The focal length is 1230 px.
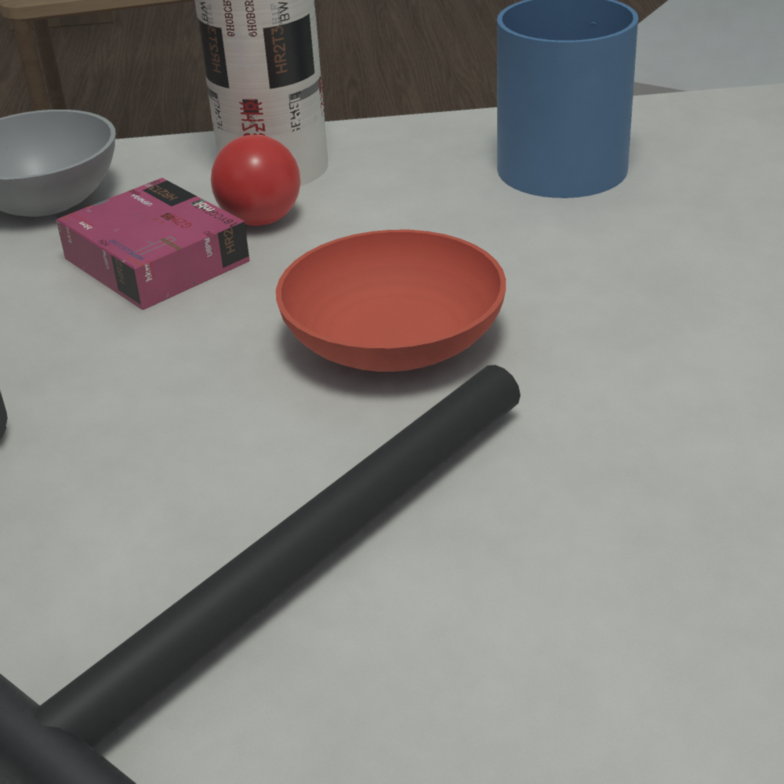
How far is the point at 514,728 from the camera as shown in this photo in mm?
454

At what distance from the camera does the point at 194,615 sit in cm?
47.6

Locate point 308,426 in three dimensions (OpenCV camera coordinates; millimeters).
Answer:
(-42, 17, 612)

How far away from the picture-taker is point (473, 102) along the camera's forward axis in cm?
267.4

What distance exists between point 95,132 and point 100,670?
491 mm

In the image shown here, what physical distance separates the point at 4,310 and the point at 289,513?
261 mm

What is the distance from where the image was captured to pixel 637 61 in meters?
1.59

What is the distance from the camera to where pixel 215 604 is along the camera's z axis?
0.48 meters

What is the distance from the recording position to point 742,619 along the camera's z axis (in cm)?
49.2

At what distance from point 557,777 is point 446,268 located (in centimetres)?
33.4

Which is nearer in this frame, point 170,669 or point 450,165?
point 170,669

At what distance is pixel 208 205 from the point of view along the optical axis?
75.1 cm

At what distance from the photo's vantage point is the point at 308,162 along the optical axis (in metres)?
0.83

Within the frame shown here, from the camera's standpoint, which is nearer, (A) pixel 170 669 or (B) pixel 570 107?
(A) pixel 170 669

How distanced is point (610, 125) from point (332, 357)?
27.4 cm

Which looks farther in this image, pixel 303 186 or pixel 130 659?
pixel 303 186

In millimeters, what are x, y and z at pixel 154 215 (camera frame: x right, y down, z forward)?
(-144, -107, 744)

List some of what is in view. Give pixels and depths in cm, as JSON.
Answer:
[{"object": "ball", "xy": [255, 179], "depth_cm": 75.0}, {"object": "mug", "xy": [564, 96], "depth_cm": 75.8}]
